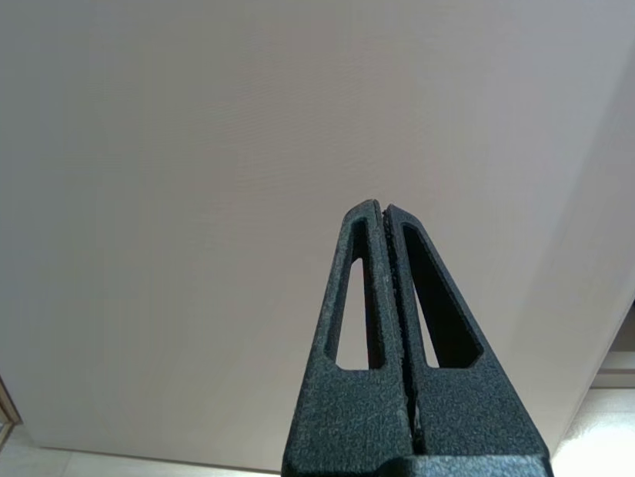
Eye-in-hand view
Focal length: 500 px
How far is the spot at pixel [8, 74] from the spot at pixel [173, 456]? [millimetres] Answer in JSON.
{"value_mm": 685}

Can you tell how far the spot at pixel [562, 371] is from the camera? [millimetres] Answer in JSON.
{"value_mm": 703}

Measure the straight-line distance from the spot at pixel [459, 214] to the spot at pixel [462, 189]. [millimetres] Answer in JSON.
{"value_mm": 33}

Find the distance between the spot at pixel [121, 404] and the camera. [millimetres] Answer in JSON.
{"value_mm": 845}

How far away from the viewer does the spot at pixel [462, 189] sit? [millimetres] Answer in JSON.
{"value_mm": 556}

